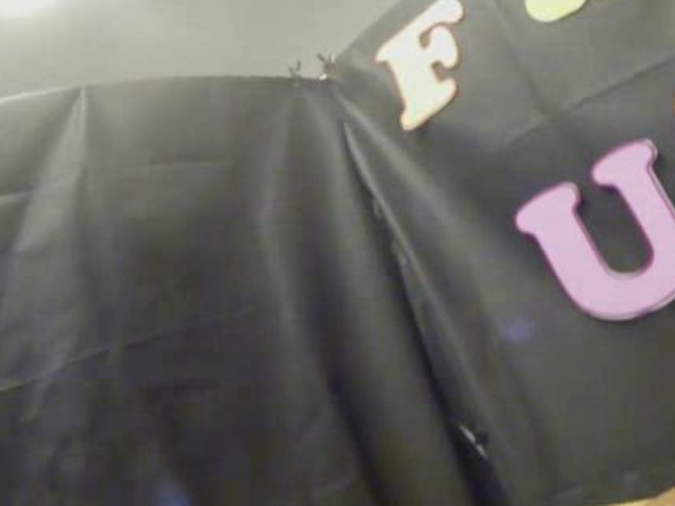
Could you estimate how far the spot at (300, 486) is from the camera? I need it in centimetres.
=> 82.7 cm
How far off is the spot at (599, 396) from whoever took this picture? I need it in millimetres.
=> 862 mm
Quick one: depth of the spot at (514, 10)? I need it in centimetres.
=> 97.9 cm
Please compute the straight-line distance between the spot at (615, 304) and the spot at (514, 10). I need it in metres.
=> 0.748 m
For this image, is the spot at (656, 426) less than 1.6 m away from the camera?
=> yes
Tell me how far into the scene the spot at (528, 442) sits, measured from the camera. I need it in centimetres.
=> 93.1 cm
